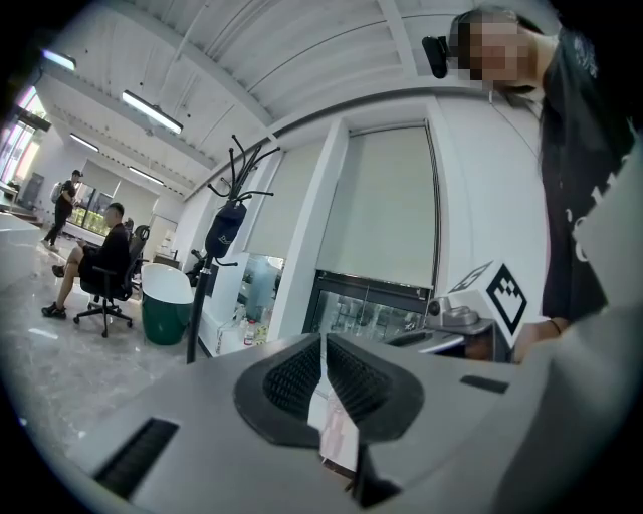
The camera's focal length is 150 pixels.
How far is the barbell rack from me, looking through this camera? No barbell rack in this image.
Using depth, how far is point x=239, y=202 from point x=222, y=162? 265.0 cm.
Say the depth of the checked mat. No checked mat visible.
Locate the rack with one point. x=199, y=305
